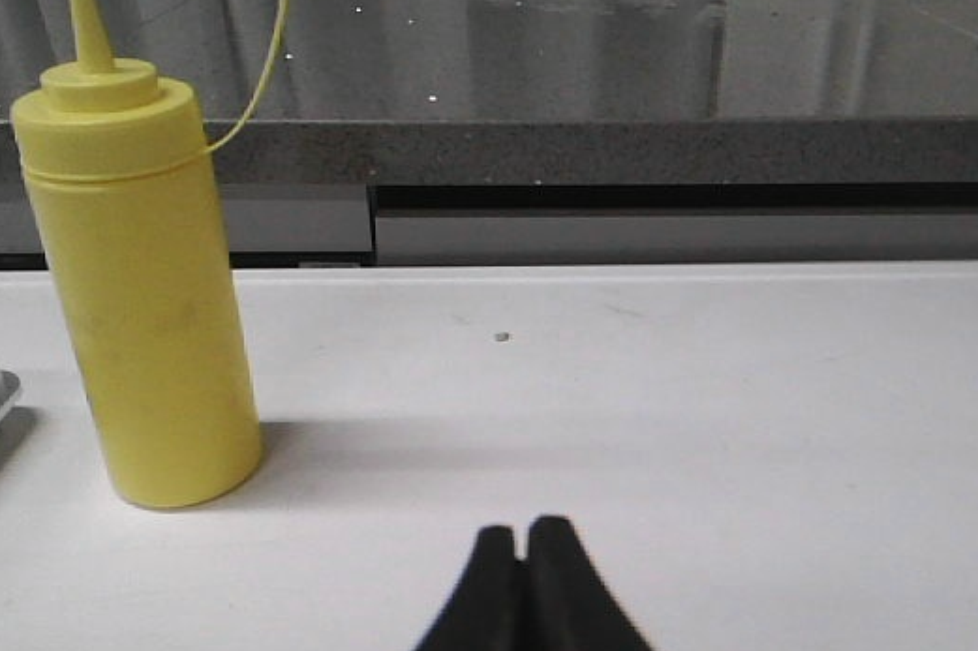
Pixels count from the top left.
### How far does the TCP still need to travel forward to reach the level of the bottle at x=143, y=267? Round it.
9 inches

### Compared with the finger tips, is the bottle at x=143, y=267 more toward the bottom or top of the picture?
Top

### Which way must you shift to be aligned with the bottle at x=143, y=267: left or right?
Left

